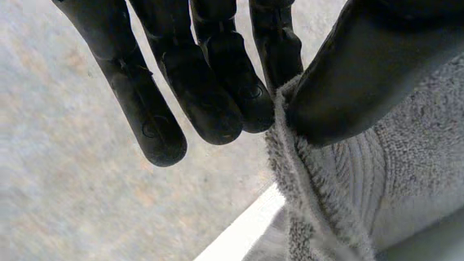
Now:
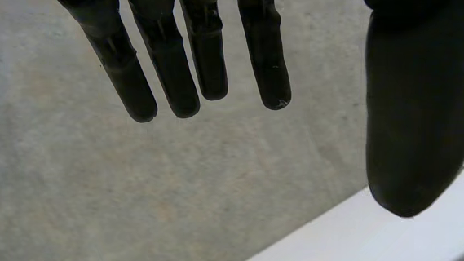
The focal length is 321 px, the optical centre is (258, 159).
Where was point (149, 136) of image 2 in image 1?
[115, 129]
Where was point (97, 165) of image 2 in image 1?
[72, 168]
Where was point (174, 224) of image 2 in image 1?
[160, 205]
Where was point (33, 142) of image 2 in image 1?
[2, 160]
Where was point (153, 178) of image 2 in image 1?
[129, 167]
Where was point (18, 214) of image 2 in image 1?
[8, 230]
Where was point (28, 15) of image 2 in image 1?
out of view
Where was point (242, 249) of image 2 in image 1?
[228, 212]
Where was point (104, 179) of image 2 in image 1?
[83, 179]
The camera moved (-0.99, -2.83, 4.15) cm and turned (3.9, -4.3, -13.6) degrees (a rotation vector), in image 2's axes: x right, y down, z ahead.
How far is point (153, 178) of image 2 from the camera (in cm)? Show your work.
Same point in image 1: (129, 167)
Lens distortion: small
With the camera's turn undone = (129, 167) rotated by (-3.9, 4.3, 13.6) degrees = (155, 161)
Parallax in y = 161 - 178 = -17 px
Pixels from centre = 161 - 159 = 2 px
Depth = (focal length * move down - pixels from centre * move ahead) / parallax = (321 * (-2.83) - 2 * 4.15) / (-17) = (-908.43 - 8.3) / (-17) = -916.73 / (-17) = 53.9 cm
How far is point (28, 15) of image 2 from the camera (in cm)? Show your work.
Same point in image 1: out of view, so can't triangulate
Estimated depth ~ 49.6 cm
